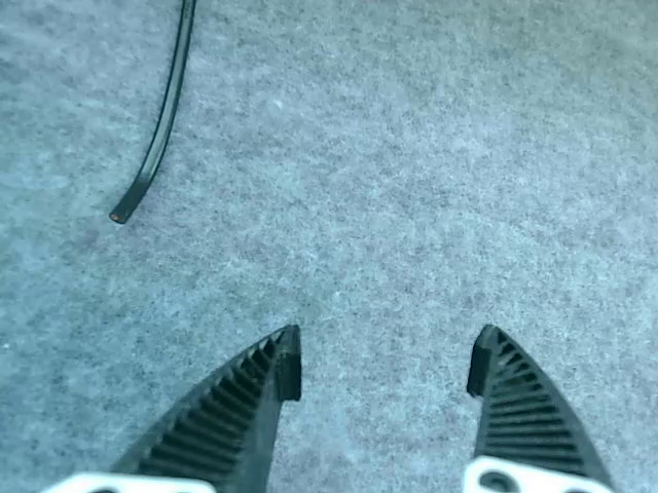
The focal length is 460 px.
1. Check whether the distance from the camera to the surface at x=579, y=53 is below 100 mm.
no
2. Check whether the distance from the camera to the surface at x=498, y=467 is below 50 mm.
no
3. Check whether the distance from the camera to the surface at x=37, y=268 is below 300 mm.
yes
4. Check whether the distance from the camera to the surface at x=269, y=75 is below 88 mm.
no
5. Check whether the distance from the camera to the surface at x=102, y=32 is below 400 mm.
yes
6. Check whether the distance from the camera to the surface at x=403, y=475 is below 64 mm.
no
